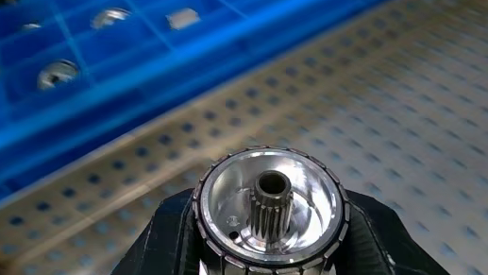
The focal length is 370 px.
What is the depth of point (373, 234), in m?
0.071
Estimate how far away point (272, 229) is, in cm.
8.1
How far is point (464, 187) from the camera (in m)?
0.185
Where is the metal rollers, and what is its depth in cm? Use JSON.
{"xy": [270, 225], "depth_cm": 8.0}
